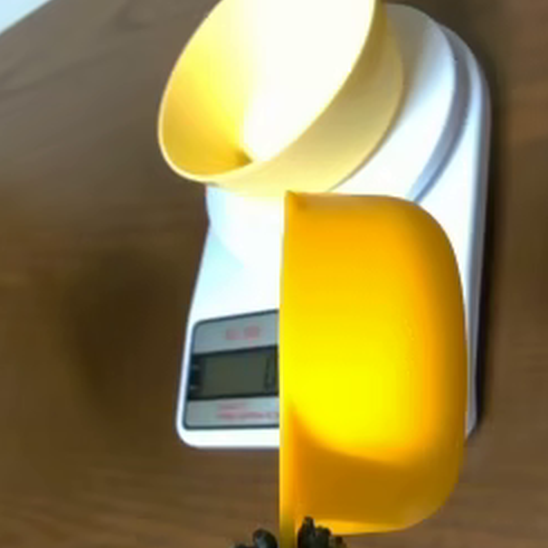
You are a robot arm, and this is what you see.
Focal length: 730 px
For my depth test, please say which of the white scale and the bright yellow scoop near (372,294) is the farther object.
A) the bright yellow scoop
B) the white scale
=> B
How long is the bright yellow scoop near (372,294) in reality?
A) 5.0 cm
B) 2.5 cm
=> A
